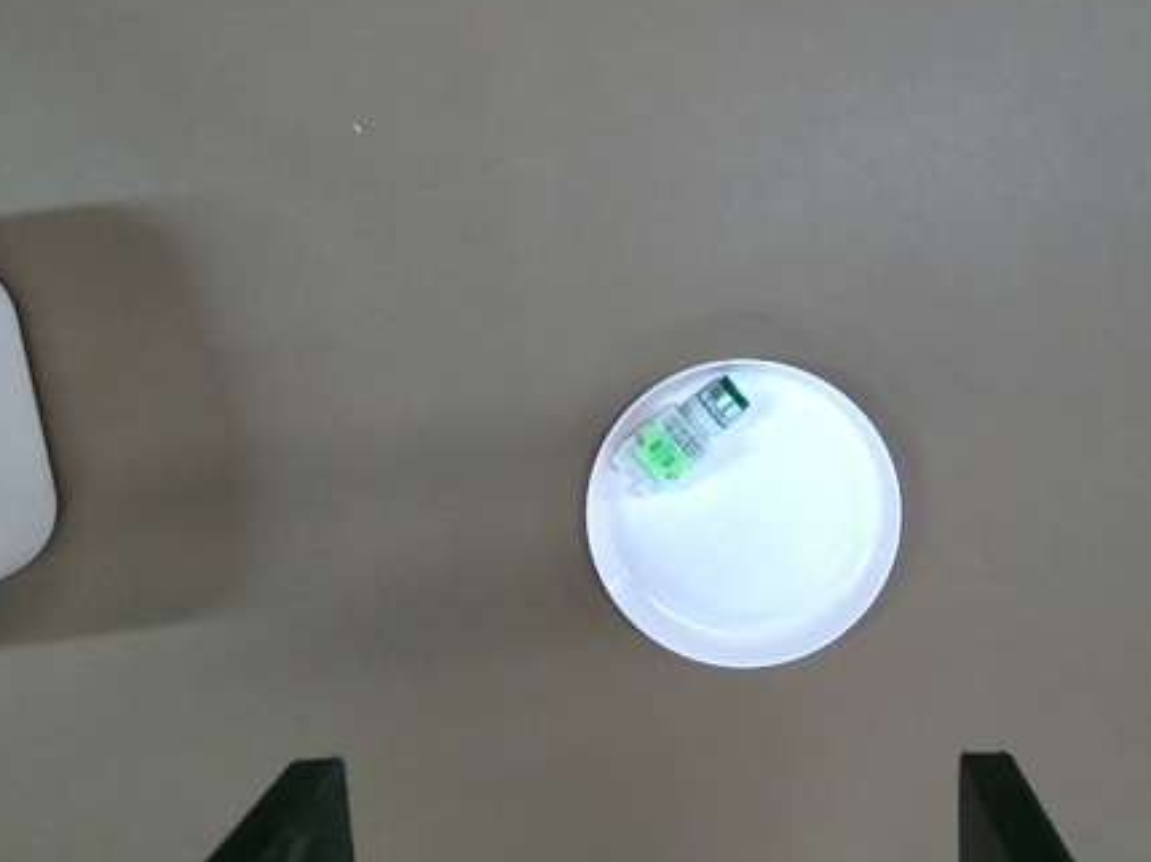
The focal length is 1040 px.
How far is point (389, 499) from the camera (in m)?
0.629
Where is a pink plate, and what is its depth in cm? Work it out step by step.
Location: (785, 568)
Endpoints: (587, 513), (900, 513)
Apparent span = 900 − 587 = 313 px
Real span ≈ 18.4 cm
Depth = focal length × real span / apparent span = 1040 × 18.4 / 313 = 61.1 cm
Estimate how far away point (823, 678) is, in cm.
63.7
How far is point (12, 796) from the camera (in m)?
0.659
